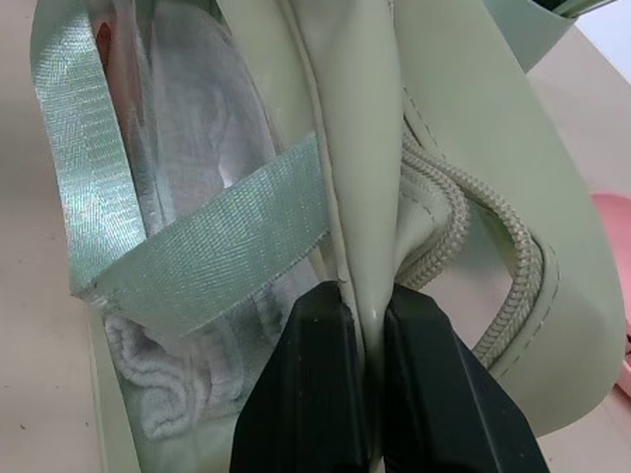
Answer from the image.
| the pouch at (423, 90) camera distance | 12.0 centimeters |
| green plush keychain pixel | Not visible |
